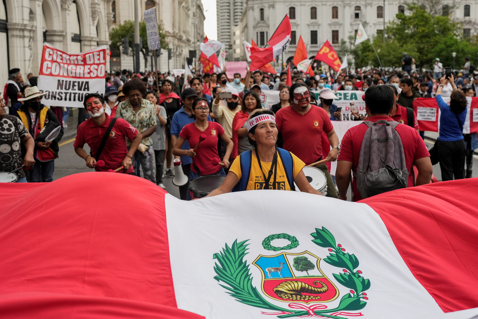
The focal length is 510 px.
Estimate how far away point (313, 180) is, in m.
5.07
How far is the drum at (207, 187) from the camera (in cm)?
489.8
